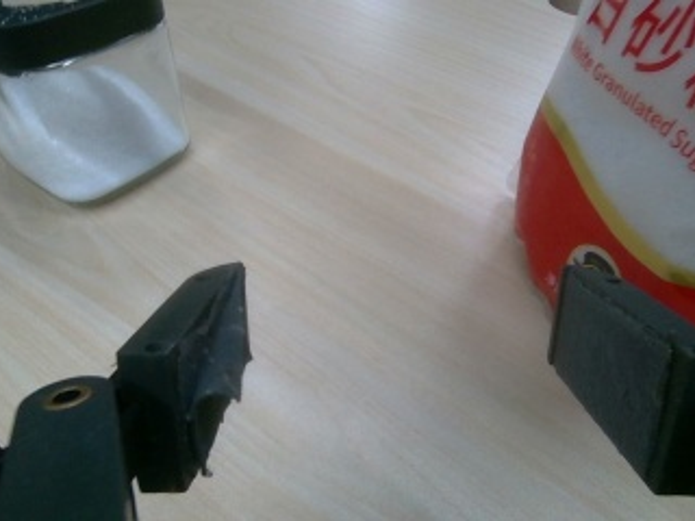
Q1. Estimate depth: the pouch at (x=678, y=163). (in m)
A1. 0.123 metres

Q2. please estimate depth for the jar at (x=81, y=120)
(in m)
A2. 0.199 metres

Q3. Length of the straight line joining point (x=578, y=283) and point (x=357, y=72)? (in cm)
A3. 25.4 centimetres

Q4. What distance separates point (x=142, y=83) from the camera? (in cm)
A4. 20.6 centimetres

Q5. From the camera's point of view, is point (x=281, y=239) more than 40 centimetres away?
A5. no

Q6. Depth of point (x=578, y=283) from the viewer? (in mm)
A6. 90 millimetres

